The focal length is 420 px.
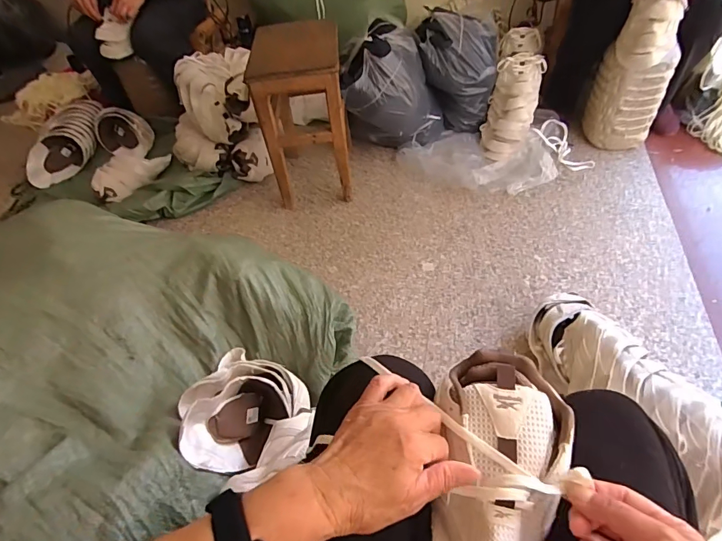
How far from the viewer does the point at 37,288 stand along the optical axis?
701 mm

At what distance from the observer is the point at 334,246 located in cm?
117.6

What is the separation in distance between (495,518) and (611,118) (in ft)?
4.52

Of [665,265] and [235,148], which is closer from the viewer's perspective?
[665,265]

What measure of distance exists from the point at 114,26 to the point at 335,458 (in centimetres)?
162.8

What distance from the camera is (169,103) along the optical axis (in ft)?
5.18

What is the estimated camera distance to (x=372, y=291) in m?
1.06

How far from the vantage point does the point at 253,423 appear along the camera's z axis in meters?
0.76

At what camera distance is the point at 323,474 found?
30.4 cm

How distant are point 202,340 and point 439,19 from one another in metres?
1.21

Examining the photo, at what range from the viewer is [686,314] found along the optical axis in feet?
3.14

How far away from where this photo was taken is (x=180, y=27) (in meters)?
1.50

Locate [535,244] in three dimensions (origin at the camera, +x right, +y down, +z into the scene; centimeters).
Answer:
(47.4, -6.9, 112.8)

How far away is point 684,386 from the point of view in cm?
70.8

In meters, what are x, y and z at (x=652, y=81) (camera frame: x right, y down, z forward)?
(0.843, -0.546, 1.200)

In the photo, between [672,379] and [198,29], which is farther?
[198,29]

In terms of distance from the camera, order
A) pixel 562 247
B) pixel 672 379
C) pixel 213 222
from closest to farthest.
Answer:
pixel 672 379
pixel 562 247
pixel 213 222

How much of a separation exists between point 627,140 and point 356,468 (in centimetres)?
148.8

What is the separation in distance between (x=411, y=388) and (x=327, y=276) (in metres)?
0.76

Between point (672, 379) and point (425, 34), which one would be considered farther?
point (425, 34)

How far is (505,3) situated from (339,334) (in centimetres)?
170.0

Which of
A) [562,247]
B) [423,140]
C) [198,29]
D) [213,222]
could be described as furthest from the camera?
[198,29]

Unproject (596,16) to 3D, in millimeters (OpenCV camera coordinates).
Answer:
(749, -807, 1319)
